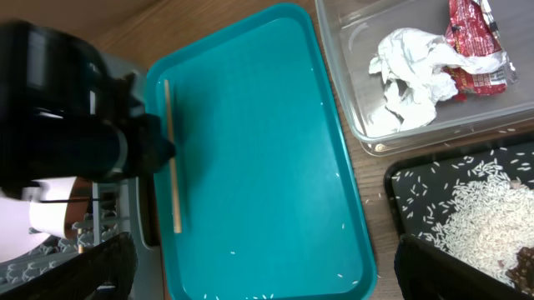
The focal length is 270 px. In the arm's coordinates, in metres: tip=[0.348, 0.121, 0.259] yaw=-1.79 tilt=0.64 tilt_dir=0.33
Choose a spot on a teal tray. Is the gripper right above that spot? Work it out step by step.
Teal tray: at (273, 240)
Going straight down, the gripper lands at: (341, 197)
Error right in the picture ≈ -0.091 m
Error up in the picture ≈ -0.061 m
Picture right, in the arm's axes = (cos(yaw), sin(yaw)) = (cos(-1.79), sin(-1.79)) = (-0.217, -0.976)
Picture up, in the arm's axes = (-sin(yaw), cos(yaw)) = (0.976, -0.217)
Move = error right · picture right + error up · picture up = -0.091 · (-0.217, -0.976) + (-0.061) · (0.976, -0.217) = (-0.040, 0.102) m
New position = tip + move = (0.348, 0.121) + (-0.040, 0.102) = (0.308, 0.223) m
Distance to move = √((-0.040)² + 0.102²) = 0.110 m
Lined up (within 0.02 m)? 0.110 ≥ 0.02, so no
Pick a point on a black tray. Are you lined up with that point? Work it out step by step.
Black tray: at (518, 144)
Going straight down, the gripper lands at: (341, 197)
Error right in the picture ≈ 0.180 m
Error up in the picture ≈ 0.061 m
Picture right, in the arm's axes = (cos(yaw), sin(yaw)) = (cos(-1.79), sin(-1.79)) = (-0.217, -0.976)
Picture up, in the arm's axes = (-sin(yaw), cos(yaw)) = (0.976, -0.217)
Move = error right · picture right + error up · picture up = 0.180 · (-0.217, -0.976) + 0.061 · (0.976, -0.217) = (0.020, -0.189) m
New position = tip + move = (0.348, 0.121) + (0.020, -0.189) = (0.368, -0.068) m
Distance to move = √(0.020² + (-0.189)²) = 0.190 m
Lined up (within 0.02 m)? 0.190 ≥ 0.02, so no
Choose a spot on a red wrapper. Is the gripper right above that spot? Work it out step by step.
Red wrapper: at (470, 36)
Going straight down, the gripper lands at: (341, 197)
Error right in the picture ≈ 0.137 m
Error up in the picture ≈ 0.173 m
Picture right, in the arm's axes = (cos(yaw), sin(yaw)) = (cos(-1.79), sin(-1.79)) = (-0.217, -0.976)
Picture up, in the arm's axes = (-sin(yaw), cos(yaw)) = (0.976, -0.217)
Move = error right · picture right + error up · picture up = 0.137 · (-0.217, -0.976) + 0.173 · (0.976, -0.217) = (0.139, -0.171) m
New position = tip + move = (0.348, 0.121) + (0.139, -0.171) = (0.487, -0.050) m
Distance to move = √(0.139² + (-0.171)²) = 0.220 m
Lined up (within 0.02 m)? 0.220 ≥ 0.02, so no
